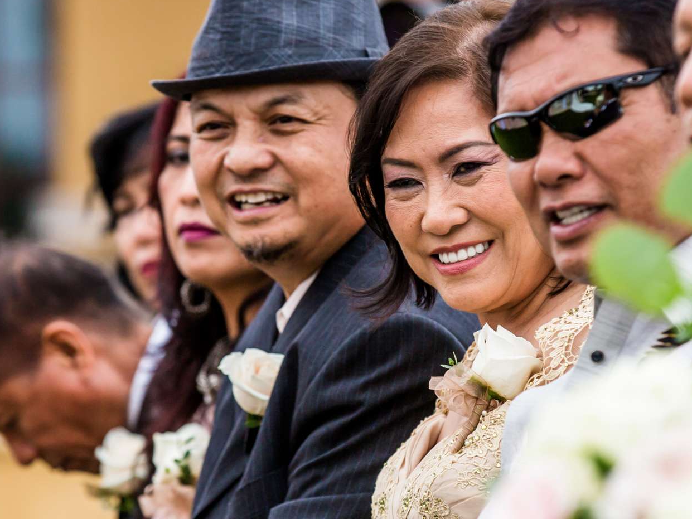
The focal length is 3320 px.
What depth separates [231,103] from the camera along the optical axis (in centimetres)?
619

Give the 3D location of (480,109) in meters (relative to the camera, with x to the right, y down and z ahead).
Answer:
(0.21, -0.23, 5.15)

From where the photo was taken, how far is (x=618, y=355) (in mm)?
4038

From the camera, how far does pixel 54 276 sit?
8114 millimetres

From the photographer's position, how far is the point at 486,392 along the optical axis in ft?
15.9

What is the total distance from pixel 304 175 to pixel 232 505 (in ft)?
2.06

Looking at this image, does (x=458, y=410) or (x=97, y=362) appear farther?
(x=97, y=362)

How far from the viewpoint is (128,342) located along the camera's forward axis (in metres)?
8.20

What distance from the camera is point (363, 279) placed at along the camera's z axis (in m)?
5.94

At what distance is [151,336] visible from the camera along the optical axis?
817 centimetres

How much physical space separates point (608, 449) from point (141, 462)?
15.5 ft

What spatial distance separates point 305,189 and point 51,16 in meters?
12.8

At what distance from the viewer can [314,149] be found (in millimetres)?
6085

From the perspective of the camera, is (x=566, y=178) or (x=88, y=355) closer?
(x=566, y=178)

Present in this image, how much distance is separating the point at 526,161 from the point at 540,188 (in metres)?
0.06

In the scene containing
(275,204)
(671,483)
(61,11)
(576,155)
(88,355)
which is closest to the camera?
(671,483)

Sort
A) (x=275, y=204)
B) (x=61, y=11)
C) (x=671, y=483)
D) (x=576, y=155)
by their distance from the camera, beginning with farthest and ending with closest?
(x=61, y=11)
(x=275, y=204)
(x=576, y=155)
(x=671, y=483)

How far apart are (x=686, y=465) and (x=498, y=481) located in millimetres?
1820

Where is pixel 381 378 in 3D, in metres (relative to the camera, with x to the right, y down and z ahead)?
(0.06, 0.20, 5.46)

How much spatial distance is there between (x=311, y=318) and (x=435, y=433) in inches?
34.8

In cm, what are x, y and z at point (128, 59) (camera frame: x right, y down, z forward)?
(-118, -108, 1803)

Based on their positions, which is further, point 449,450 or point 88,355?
point 88,355

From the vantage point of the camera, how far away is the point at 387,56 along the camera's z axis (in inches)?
210
